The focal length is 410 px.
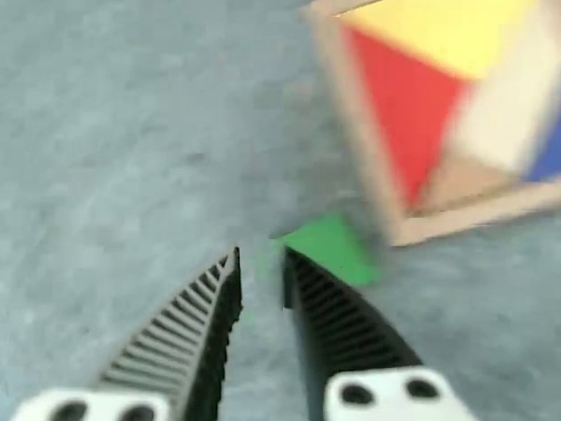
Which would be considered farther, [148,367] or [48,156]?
[48,156]

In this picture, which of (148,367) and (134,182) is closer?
(148,367)

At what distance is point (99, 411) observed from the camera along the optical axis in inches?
2.71

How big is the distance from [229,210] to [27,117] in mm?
109

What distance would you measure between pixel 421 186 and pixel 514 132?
0.145 feet

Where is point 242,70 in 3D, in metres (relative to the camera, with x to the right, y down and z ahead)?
(-0.018, -0.066, 0.192)

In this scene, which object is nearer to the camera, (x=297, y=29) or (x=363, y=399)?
(x=363, y=399)

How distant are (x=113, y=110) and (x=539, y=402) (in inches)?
9.47

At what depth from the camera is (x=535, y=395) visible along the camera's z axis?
0.616 ft

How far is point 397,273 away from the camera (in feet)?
0.624

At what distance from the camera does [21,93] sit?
19.7 cm

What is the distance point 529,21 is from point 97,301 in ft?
0.749

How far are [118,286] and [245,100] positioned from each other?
0.348 feet

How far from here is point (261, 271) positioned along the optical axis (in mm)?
189

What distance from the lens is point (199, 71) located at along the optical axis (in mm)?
192

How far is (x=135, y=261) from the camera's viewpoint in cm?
19.1

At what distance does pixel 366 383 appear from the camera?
0.075m

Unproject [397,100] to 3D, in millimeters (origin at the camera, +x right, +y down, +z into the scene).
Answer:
(52, -49, 181)

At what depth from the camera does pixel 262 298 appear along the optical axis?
0.623 feet

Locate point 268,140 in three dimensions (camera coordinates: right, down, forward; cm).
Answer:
(-0.5, -3.3, 18.9)

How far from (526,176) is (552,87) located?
0.125 ft
